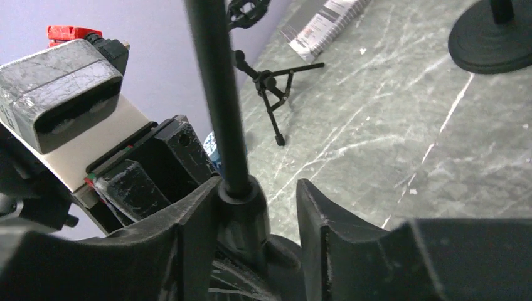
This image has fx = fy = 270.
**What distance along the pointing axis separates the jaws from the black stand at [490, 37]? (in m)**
0.210 m

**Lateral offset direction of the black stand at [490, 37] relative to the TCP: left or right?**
Right

